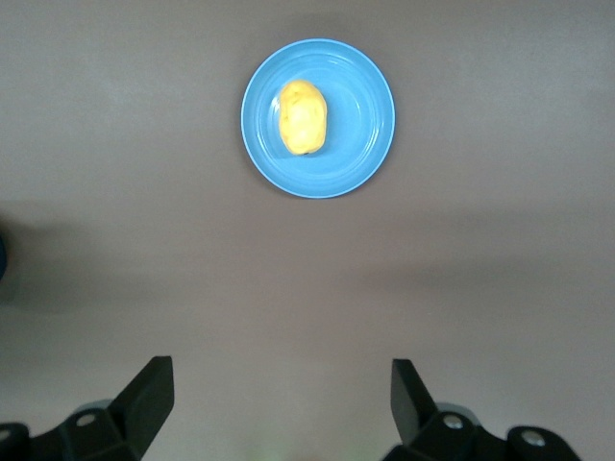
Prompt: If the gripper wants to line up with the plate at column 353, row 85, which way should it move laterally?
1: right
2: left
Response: 1

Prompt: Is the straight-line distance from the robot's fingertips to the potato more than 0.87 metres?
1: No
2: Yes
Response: 1

